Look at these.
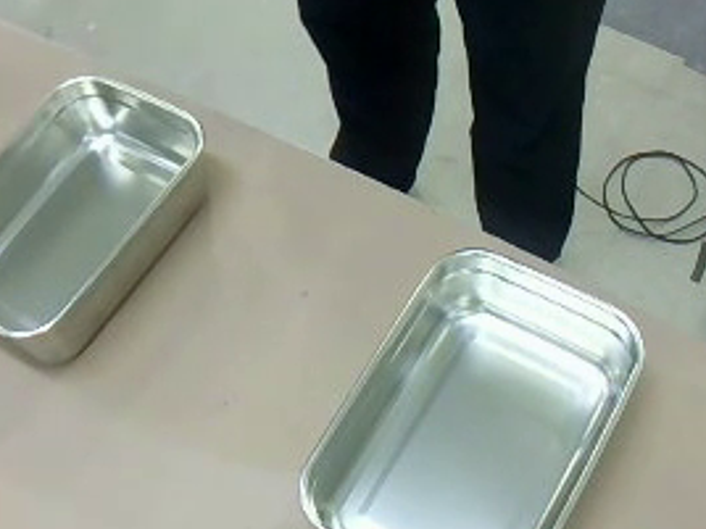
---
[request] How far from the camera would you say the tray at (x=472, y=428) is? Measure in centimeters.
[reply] It's about 53.0 centimeters away.
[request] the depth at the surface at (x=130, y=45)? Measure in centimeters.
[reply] Depth: 202.6 centimeters.
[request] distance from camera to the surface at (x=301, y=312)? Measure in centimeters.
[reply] That's 57.8 centimeters.
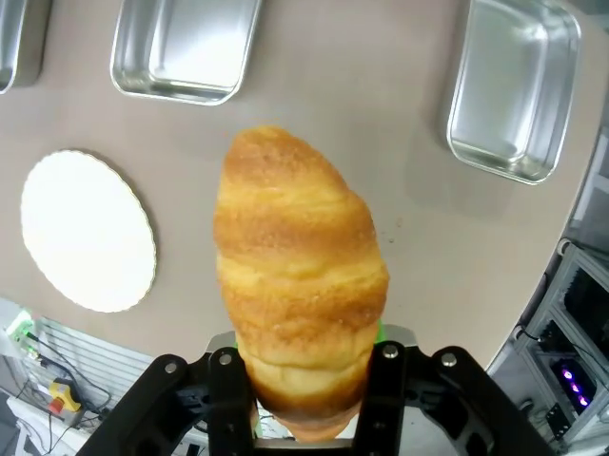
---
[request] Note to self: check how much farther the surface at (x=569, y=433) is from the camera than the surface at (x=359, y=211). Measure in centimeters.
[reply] The gap is 74.9 centimeters.
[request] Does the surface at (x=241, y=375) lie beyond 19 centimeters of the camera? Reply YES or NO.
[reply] NO.
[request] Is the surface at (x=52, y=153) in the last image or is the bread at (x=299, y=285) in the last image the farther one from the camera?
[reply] I'd go with the surface at (x=52, y=153) in the last image.
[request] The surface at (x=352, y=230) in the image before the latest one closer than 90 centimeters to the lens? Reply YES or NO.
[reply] YES.
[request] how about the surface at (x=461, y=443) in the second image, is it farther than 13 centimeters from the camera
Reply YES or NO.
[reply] NO.
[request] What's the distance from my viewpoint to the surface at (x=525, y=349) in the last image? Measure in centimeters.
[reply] 132.7 centimeters from the camera.
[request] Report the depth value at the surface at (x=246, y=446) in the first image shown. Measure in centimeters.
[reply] 53.5 centimeters, roughly.
